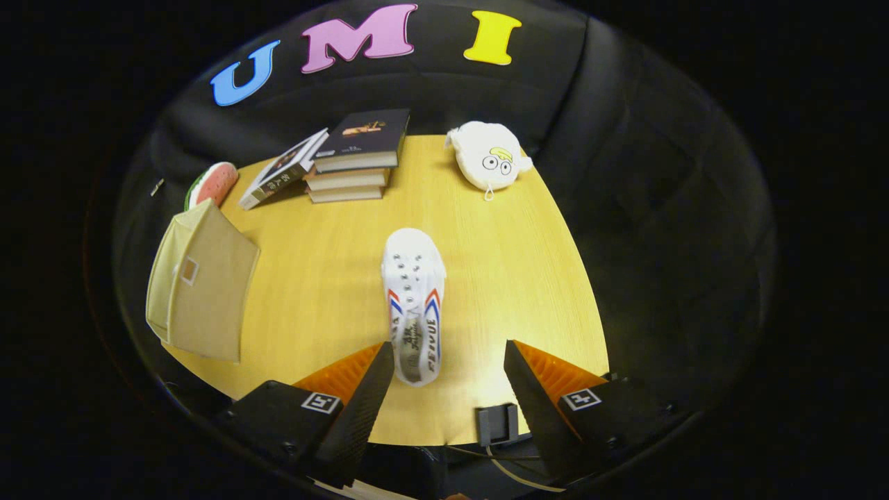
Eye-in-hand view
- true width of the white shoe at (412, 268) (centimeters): 6.4
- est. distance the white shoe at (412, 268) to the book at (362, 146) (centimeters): 27.1
